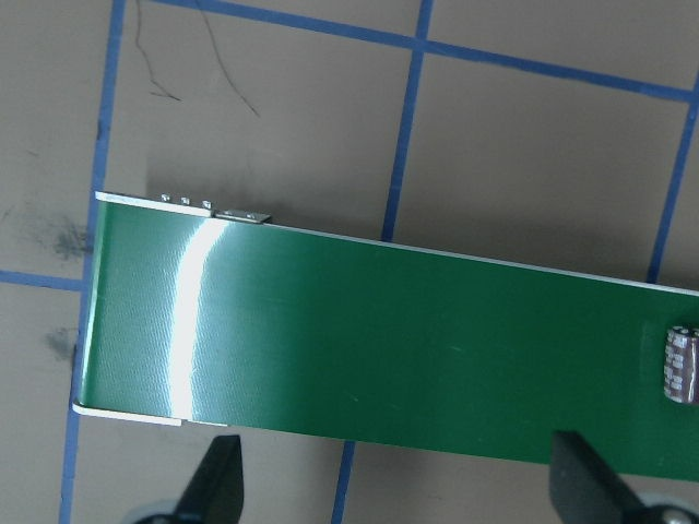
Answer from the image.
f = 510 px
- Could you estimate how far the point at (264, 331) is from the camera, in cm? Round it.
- It's about 37 cm away.
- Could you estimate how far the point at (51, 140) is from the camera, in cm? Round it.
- It's about 41 cm away.
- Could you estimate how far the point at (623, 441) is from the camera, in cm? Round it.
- It's about 40 cm away.
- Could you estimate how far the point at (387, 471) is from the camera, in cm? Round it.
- It's about 46 cm away.
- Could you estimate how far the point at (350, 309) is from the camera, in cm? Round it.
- It's about 37 cm away.
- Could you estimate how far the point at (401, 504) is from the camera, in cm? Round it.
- It's about 47 cm away.
